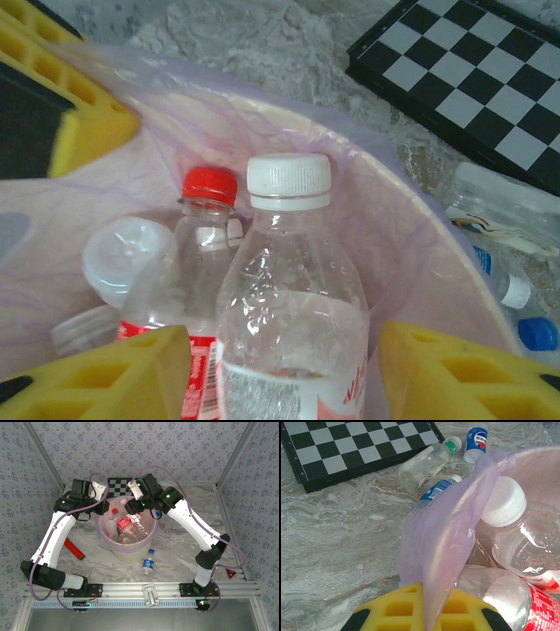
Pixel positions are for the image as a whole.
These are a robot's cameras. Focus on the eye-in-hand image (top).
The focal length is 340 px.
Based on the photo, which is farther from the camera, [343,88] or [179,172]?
[343,88]

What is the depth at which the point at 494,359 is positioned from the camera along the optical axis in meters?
0.066

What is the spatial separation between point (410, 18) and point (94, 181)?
0.451m

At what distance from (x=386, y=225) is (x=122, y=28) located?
2.132ft

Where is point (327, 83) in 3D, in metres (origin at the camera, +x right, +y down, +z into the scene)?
(0.066, -0.181, 0.483)

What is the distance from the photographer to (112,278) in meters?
0.194

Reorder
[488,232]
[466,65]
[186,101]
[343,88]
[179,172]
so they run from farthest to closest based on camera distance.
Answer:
[343,88] → [466,65] → [488,232] → [179,172] → [186,101]

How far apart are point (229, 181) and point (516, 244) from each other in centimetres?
33.8

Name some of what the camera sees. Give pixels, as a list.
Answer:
- clear white-capped bottle [289, 289]

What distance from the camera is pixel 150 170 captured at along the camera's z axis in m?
0.184

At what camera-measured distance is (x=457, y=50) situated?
425mm

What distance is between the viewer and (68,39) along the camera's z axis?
131 millimetres

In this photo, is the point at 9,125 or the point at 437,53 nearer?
the point at 9,125

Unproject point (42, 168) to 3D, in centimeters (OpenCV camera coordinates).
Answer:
(-9.1, -1.6, 12.9)

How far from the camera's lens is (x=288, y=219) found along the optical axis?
11.9 cm

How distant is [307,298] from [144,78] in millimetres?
99

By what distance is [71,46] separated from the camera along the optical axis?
124mm

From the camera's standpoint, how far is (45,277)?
0.212m
